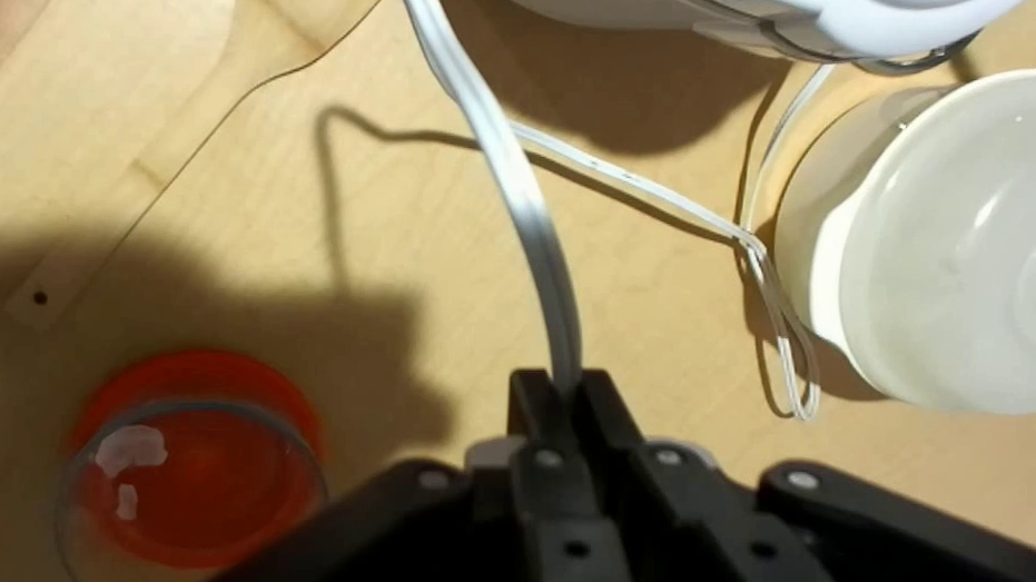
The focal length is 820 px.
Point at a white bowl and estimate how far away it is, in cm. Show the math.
Pixel: (970, 244)
Edge pixels: (944, 88), (944, 410)
Size in pixels = 410 - 88 = 322 px
True size ≈ 19.5 cm
Depth = focal length · true size / size in pixels = 820 · 19.5 / 322 = 49.7 cm
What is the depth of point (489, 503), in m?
0.125
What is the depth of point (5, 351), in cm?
49.0
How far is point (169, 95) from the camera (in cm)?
46.1
